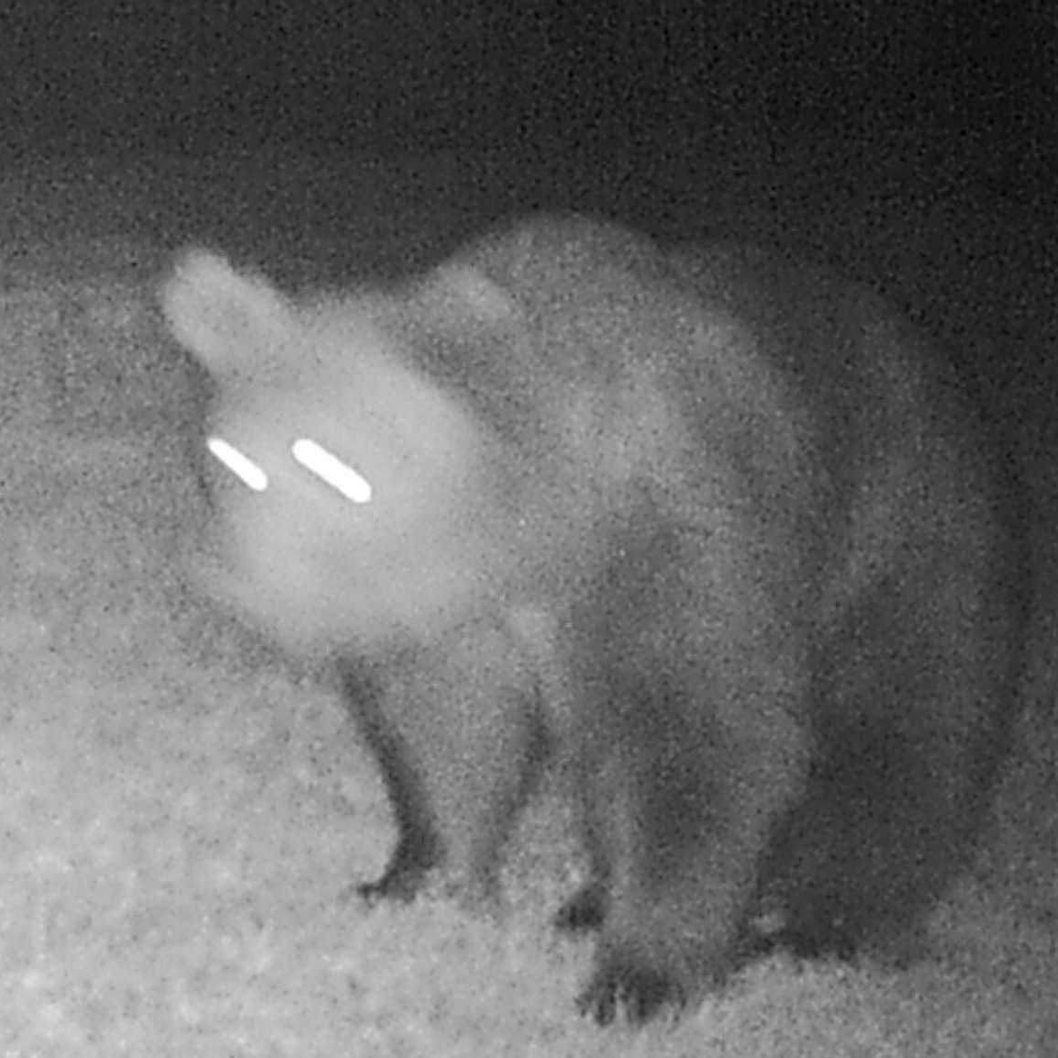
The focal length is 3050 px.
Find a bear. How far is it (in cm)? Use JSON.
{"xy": [627, 577], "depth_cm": 379.9}
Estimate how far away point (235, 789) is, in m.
4.176
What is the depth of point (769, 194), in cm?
409.1
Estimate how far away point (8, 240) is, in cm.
443.9
